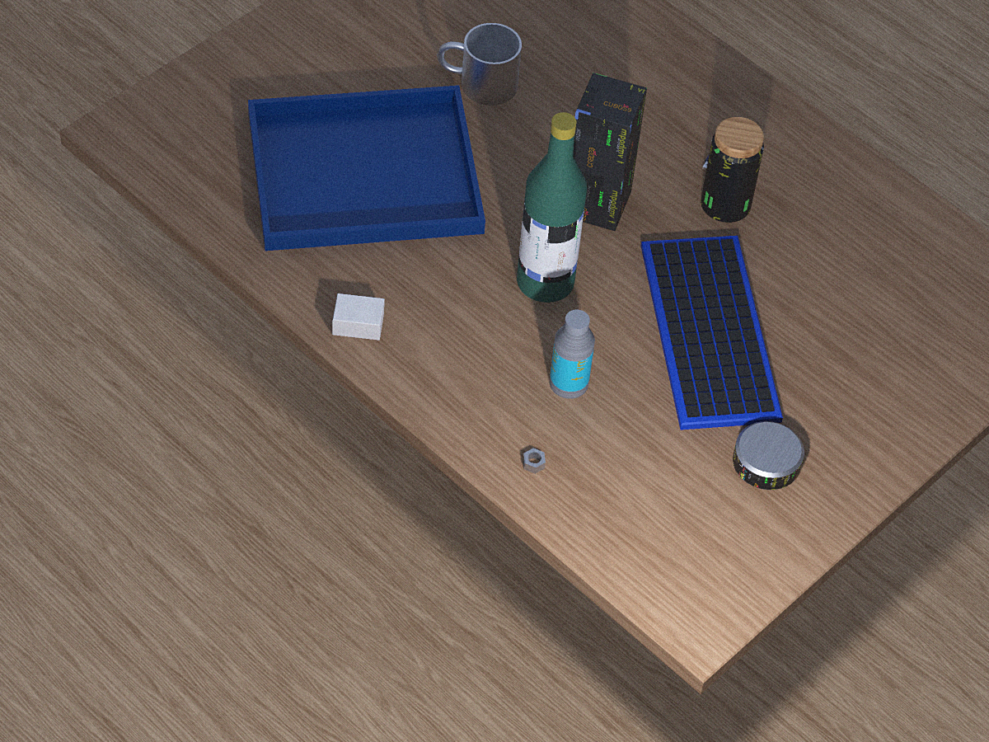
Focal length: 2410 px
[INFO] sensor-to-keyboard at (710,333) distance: 3.1 m
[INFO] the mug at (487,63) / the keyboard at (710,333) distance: 0.5 m
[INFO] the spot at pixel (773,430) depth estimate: 3.0 m
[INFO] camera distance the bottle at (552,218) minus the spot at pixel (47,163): -1.1 m
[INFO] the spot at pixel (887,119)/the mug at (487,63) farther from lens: the spot at pixel (887,119)
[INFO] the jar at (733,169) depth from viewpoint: 3.1 m
